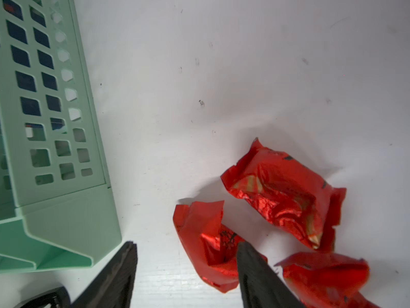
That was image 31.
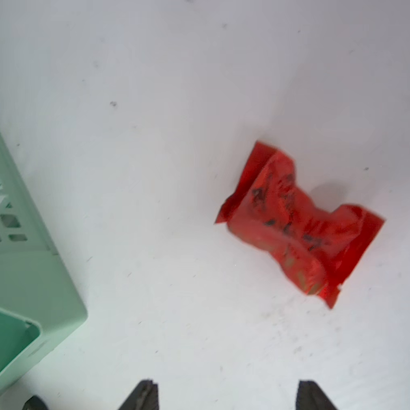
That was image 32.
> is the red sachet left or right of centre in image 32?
right
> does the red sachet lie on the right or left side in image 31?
right
